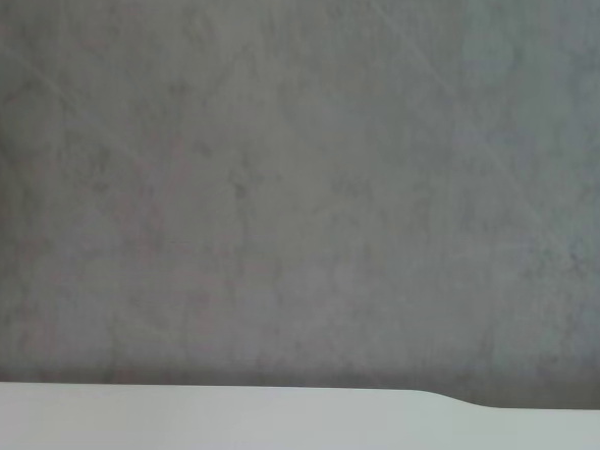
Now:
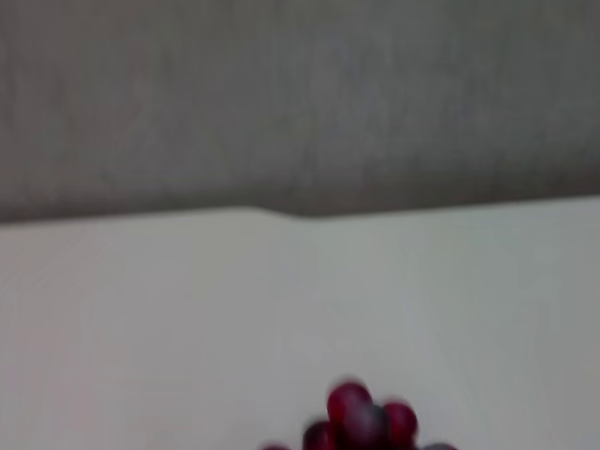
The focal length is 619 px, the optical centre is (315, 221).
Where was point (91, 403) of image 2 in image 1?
out of view
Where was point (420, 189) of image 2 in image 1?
[598, 392]
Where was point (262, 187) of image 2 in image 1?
[439, 375]
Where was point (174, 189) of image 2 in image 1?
[358, 370]
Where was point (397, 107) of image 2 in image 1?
[574, 306]
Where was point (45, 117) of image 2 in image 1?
[260, 294]
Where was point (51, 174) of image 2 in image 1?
[254, 346]
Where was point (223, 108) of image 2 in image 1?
[411, 296]
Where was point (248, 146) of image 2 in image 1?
[429, 332]
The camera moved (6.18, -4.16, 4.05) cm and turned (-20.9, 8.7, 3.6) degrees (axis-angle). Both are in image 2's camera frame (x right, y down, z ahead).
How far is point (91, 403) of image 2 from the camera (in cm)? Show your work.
Same point in image 1: out of view, so can't triangulate
Depth by eye ≈ 28.8 cm
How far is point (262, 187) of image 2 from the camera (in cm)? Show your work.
Same point in image 1: (439, 375)
Lens distortion: small
Corrected for the turn = (439, 375) rotated by (20.9, -8.7, -3.6) degrees = (343, 140)
Parallax in x = 343 - 262 = 81 px
Pixels from centre = 343 - 315 = 28 px
Depth = (focal length * move right - pixels from centre * move ahead) / parallax = (619 * 6.18 - 28 * 4.05) / 81 = (3825.42 - 113.4) / 81 = 3712.02 / 81 = 45.8 cm
